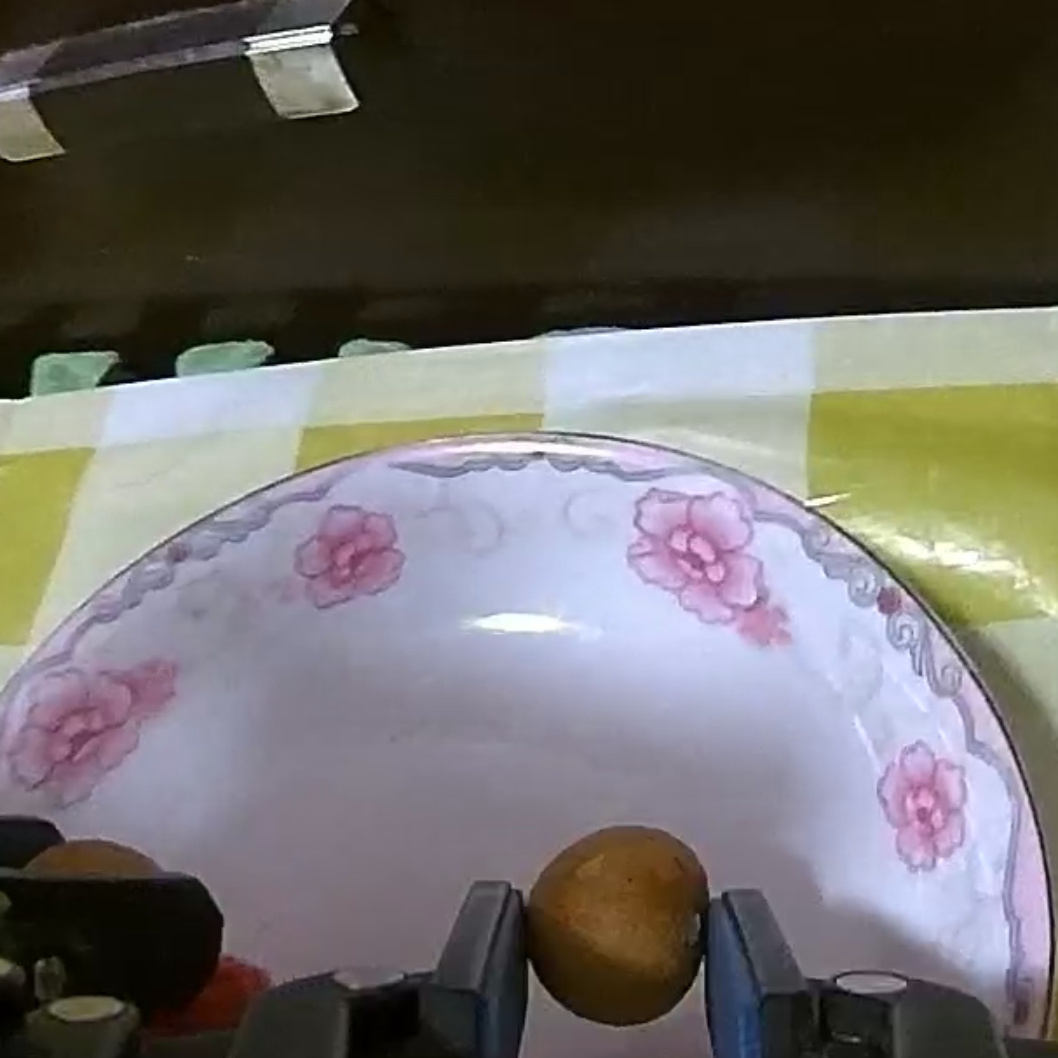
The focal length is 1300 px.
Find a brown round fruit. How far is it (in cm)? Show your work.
Pixel: (614, 926)
Edge pixels: (602, 1024), (627, 827)
Apparent size = sqrt((627 - 602)^2 + (1024 - 827)^2) = 199 px
Actual size ≈ 2.2 cm
Distance = focal length * actual size / apparent size = 1300 * 2.2 / 199 = 14.4 cm
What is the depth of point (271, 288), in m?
0.293
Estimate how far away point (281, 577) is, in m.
0.233
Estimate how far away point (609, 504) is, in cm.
22.3
